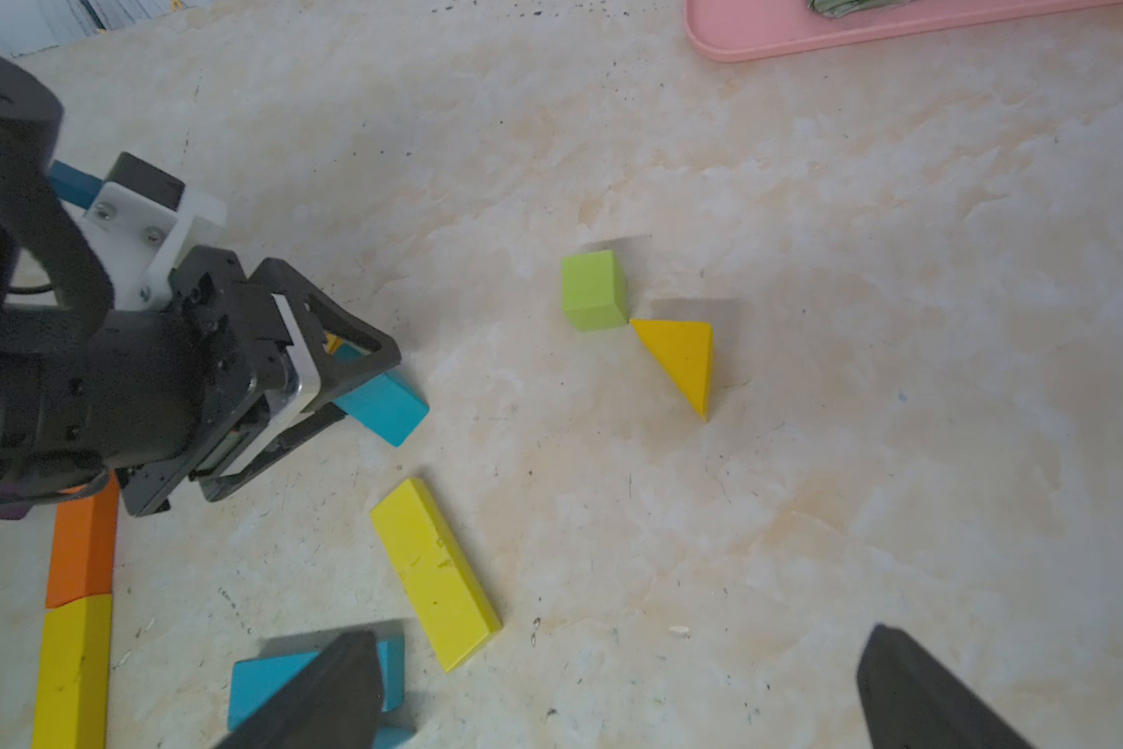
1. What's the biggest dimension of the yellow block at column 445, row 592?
8.6 centimetres
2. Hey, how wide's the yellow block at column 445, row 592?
3.1 centimetres
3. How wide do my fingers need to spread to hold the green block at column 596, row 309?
3.2 centimetres
